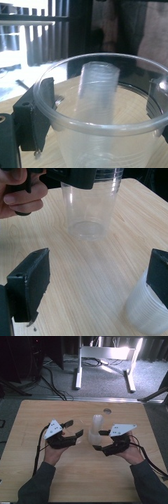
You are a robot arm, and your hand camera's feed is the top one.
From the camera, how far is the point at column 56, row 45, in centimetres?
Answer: 247.9 cm
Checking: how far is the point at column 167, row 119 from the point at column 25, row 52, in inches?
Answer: 70.6 in
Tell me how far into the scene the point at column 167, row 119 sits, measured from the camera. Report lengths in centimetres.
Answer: 6.3 cm
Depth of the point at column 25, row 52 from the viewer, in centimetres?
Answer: 168.4 cm
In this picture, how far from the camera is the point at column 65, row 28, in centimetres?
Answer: 246.6 cm
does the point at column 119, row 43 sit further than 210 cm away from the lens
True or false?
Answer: false
